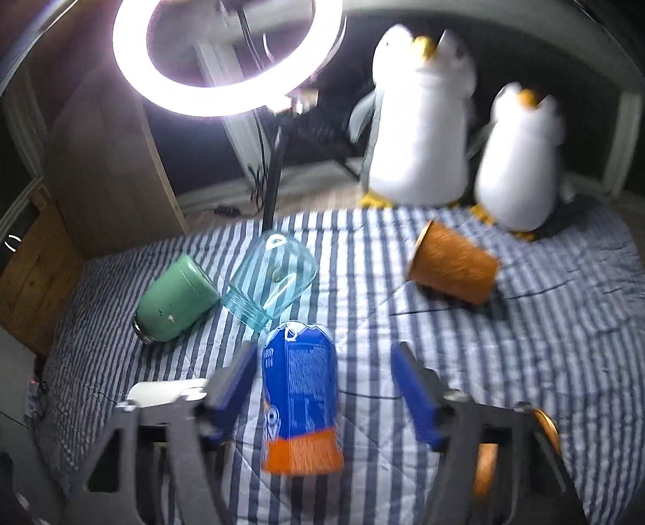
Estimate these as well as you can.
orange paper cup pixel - (x=453, y=266)
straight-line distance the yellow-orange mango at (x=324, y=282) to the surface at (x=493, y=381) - Not in frame
